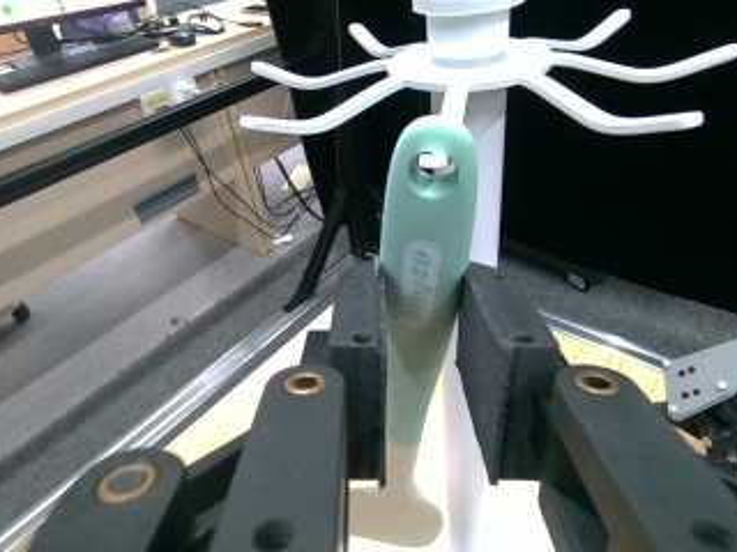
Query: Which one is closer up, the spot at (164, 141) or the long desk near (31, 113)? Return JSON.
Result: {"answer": "long desk near (31, 113)"}
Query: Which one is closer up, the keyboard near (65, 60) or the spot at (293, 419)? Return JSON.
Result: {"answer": "spot at (293, 419)"}
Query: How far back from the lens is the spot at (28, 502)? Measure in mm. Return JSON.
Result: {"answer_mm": 1157}
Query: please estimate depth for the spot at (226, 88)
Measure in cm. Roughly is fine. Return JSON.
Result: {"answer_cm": 114}
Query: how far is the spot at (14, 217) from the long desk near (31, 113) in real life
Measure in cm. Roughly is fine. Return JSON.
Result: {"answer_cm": 25}
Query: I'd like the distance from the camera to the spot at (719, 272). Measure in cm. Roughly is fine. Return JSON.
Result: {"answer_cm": 119}
